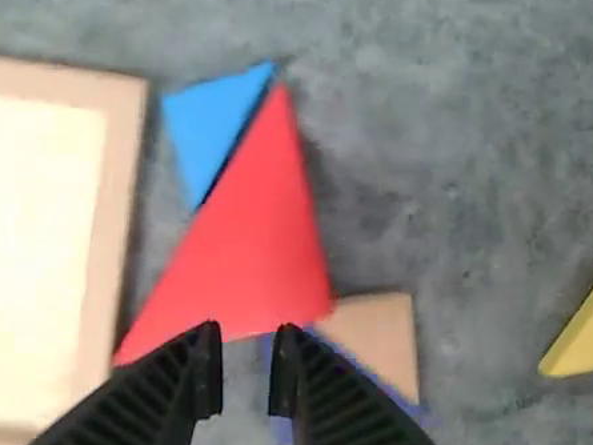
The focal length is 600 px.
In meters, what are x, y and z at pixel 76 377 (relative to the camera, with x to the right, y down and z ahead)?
(-0.066, 0.046, 0.175)

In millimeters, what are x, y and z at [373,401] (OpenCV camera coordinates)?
(13, 30, 102)

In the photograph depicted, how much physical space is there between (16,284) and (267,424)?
8.9 centimetres

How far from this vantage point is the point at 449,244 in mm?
189

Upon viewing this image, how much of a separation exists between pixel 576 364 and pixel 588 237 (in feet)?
0.13

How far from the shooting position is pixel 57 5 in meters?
0.18

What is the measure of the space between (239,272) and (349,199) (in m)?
0.04

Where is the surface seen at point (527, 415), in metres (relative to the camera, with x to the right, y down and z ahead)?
(0.072, 0.060, 0.191)

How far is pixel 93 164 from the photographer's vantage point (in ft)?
0.59

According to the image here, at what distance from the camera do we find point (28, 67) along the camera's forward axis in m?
0.17

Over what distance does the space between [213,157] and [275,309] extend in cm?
4.8

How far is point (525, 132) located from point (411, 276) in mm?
56

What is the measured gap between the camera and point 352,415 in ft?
0.33

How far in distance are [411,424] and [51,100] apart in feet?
0.45

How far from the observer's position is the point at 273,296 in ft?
0.57

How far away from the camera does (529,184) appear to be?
189mm

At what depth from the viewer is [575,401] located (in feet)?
0.63

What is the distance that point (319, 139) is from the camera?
0.18 meters
